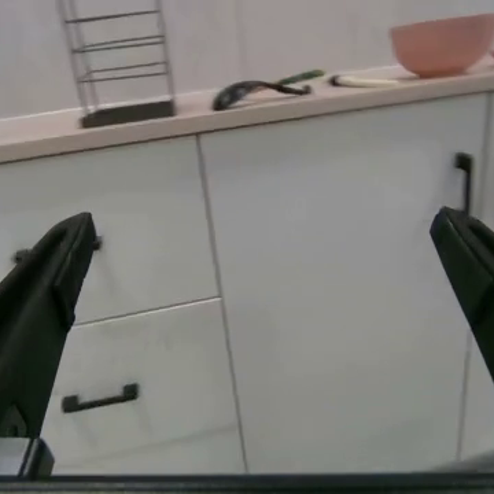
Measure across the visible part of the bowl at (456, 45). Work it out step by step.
Physical size ≈ 13.3 cm
Edges: (395, 54), (493, 40)
Size in the image = √((493 - 395)² + (54 - 40)²) = 99 px
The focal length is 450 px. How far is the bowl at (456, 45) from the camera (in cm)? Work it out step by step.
Distance = focal length × physical size / size in the image = 450 × 13.3 / 99 = 60.5 cm
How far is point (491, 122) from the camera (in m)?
0.617
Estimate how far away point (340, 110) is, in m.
0.555
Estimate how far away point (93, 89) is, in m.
1.049
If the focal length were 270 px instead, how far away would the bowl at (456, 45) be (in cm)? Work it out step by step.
Distance = focal length × physical size / size in the image = 270 × 13.3 / 99 = 36.3 cm
